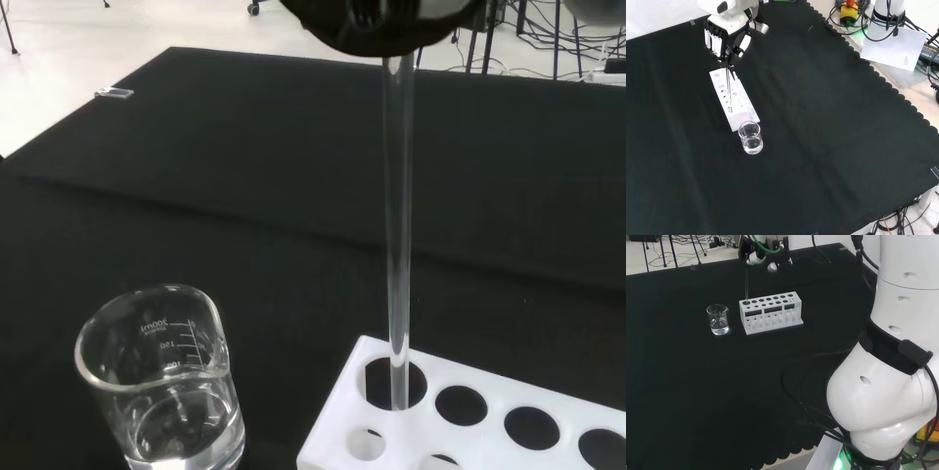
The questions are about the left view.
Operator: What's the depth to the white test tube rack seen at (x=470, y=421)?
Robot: 252 millimetres
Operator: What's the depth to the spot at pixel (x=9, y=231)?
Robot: 523 millimetres
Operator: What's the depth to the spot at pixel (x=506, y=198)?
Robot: 508 millimetres
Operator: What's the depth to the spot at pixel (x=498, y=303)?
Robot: 415 millimetres
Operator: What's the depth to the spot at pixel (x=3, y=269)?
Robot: 484 millimetres
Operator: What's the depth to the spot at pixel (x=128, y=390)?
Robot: 259 millimetres
